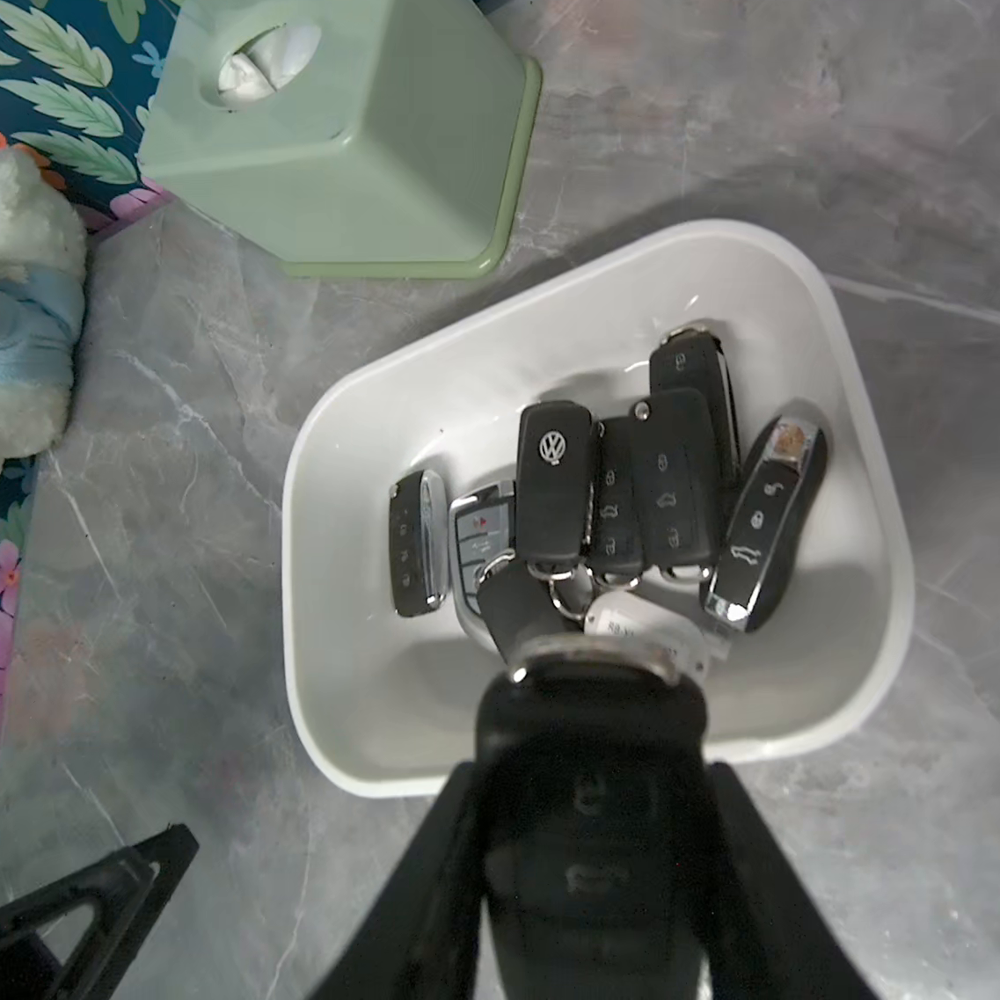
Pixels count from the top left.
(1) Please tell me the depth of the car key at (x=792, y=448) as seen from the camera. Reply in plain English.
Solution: In camera coordinates, the car key at (x=792, y=448) has a depth of 22.3cm.
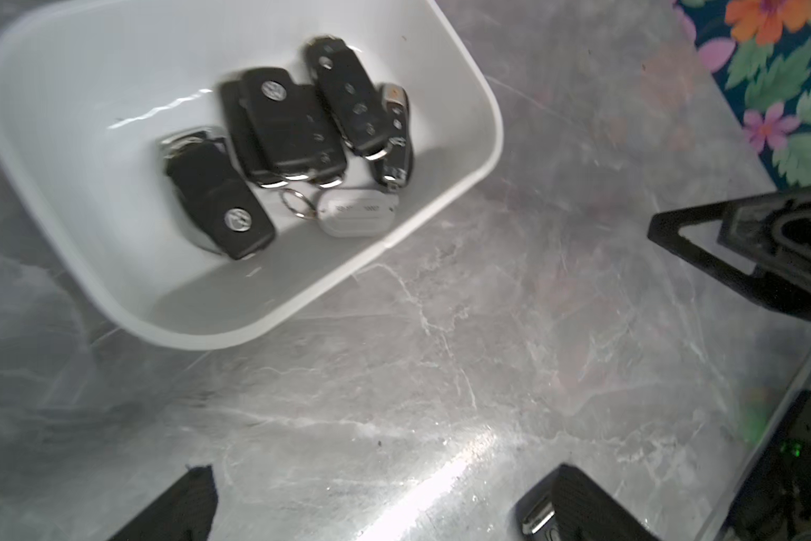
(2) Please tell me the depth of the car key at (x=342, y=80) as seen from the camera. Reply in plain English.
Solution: In camera coordinates, the car key at (x=342, y=80) has a depth of 23.4cm.
